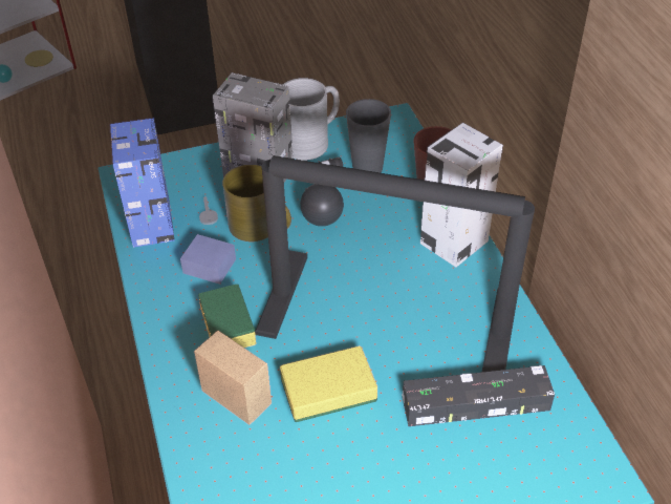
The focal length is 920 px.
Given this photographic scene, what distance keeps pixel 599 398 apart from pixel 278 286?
0.950 meters

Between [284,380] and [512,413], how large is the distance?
0.293 m

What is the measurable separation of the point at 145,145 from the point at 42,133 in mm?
1560

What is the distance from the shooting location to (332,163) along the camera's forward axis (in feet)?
4.902

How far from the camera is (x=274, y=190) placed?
116.0cm

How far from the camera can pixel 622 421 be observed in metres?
1.868

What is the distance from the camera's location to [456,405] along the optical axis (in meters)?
1.146

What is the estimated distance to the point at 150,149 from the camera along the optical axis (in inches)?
51.02

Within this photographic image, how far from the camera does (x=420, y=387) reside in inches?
45.81

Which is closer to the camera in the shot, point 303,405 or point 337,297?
point 303,405

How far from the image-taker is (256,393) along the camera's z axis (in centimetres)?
114.6

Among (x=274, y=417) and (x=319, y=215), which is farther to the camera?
(x=319, y=215)

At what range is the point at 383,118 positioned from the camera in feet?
4.799

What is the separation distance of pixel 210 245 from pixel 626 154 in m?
0.762

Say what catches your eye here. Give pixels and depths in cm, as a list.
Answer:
- mug [246, 209]: 135.1 cm
- cup [368, 137]: 142.5 cm
- box [142, 182]: 130.9 cm

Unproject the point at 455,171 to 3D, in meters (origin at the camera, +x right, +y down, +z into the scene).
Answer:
(0.162, -0.108, 1.241)

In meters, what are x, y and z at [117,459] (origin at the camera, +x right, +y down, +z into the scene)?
(-0.463, 0.440, 1.962)
